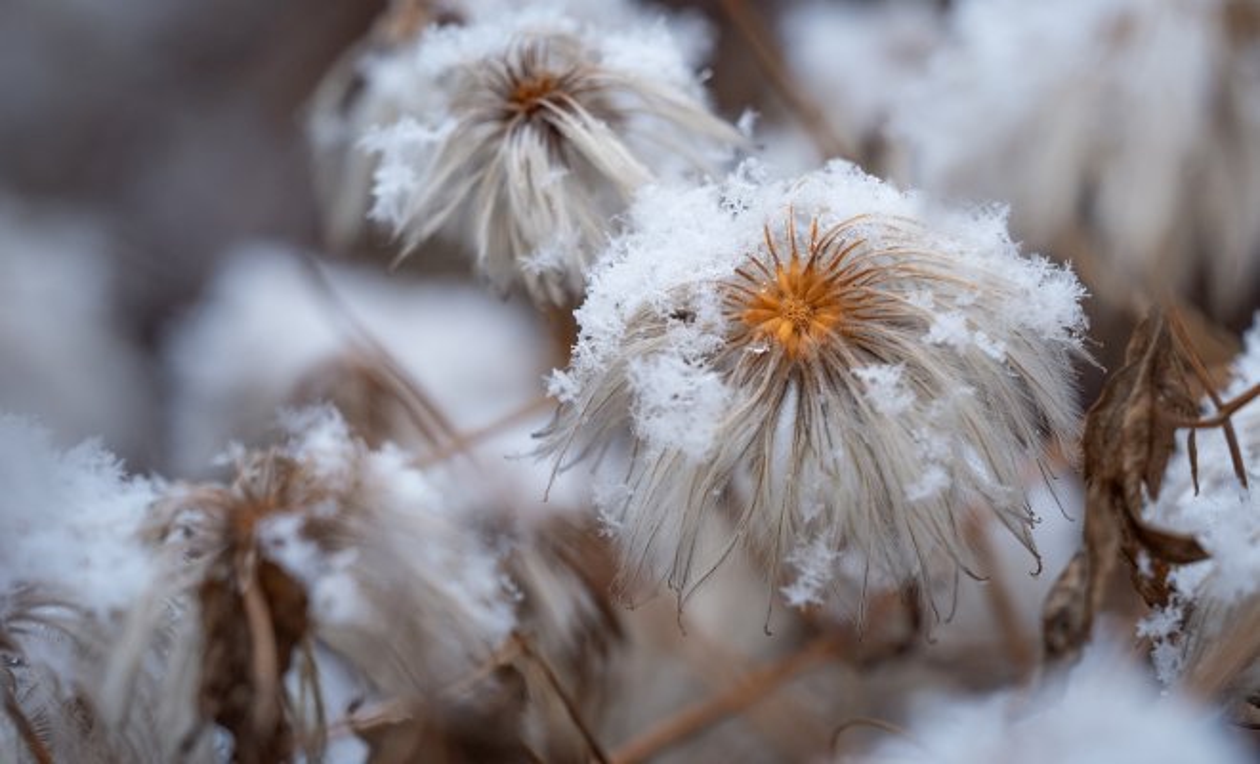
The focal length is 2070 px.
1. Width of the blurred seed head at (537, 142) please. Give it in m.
It measures about 0.037m.
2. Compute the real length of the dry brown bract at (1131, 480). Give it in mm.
Estimated 33mm.
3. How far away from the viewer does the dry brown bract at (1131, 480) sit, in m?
The dry brown bract at (1131, 480) sits about 0.191m away.
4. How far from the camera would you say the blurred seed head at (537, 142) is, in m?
0.223m, roughly.
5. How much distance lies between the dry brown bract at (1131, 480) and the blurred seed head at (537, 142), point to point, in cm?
Around 7.4cm, point to point.
